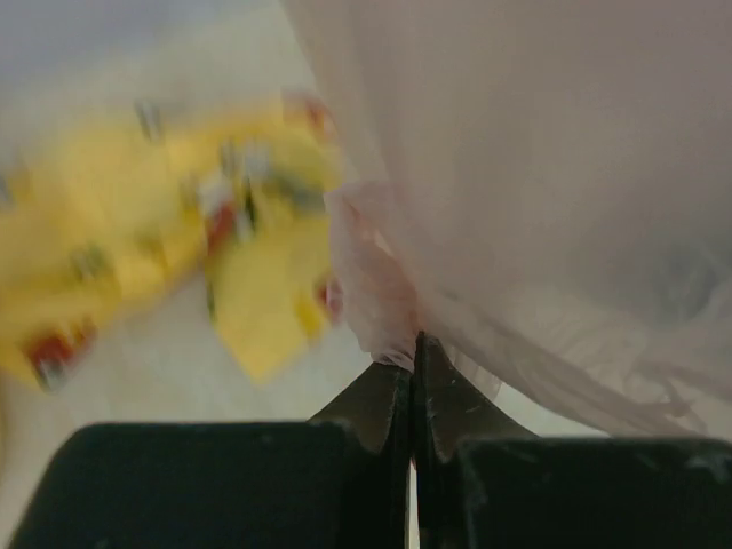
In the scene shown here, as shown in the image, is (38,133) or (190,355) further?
(38,133)

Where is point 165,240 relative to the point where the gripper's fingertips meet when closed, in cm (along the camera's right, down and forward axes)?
(-16.9, -4.5, 24.9)

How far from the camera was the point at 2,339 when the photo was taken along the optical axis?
380 mm

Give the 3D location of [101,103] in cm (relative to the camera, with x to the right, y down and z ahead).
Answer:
(-23.0, -14.9, 45.2)

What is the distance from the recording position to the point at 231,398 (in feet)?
1.241

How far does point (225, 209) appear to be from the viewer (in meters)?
0.403

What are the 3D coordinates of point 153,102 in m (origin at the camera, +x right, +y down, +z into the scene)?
(-0.187, -0.153, 0.456)

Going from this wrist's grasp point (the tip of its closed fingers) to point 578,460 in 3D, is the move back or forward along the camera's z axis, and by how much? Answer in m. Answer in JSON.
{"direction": "back", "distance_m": 0.117}

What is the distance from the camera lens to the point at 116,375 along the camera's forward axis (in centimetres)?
37.9

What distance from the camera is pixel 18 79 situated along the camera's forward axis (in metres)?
0.455

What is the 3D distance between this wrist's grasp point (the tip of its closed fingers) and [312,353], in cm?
25.3

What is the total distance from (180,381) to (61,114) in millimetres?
257

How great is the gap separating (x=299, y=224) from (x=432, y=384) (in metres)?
0.332

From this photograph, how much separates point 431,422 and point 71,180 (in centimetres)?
39.8

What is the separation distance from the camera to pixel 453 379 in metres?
0.100

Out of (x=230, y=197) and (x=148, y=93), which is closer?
(x=230, y=197)

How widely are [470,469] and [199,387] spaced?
37.6cm

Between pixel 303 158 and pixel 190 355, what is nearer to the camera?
pixel 190 355

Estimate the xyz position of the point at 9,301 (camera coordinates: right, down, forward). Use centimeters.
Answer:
(-25.5, 1.9, 38.0)

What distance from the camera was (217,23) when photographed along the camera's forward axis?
1.604 feet

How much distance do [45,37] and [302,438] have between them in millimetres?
567

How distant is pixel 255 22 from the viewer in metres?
0.492

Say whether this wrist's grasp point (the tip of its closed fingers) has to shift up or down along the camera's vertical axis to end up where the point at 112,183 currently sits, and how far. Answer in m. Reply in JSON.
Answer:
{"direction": "up", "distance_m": 0.088}

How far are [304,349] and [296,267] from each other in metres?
0.068

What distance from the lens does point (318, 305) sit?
40.3cm
